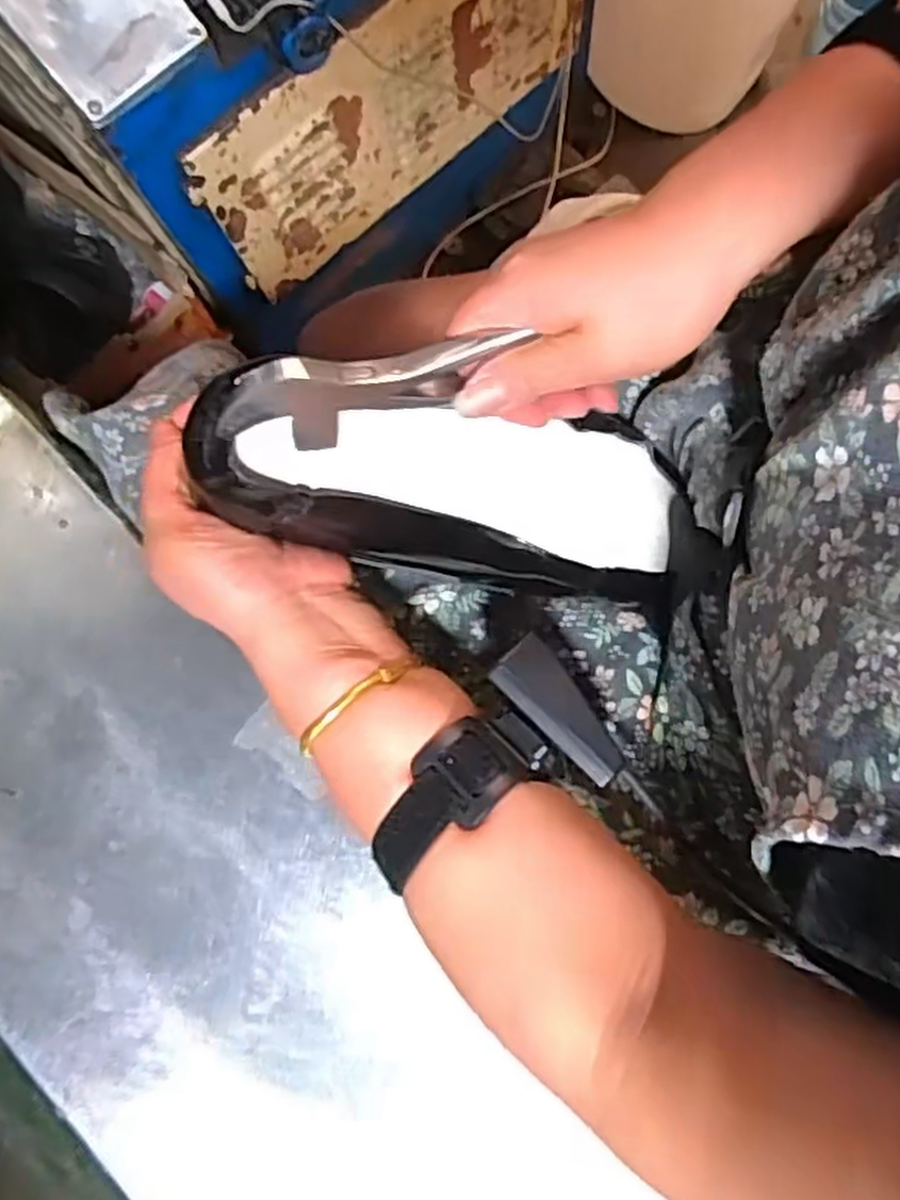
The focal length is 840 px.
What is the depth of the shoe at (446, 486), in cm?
38.6
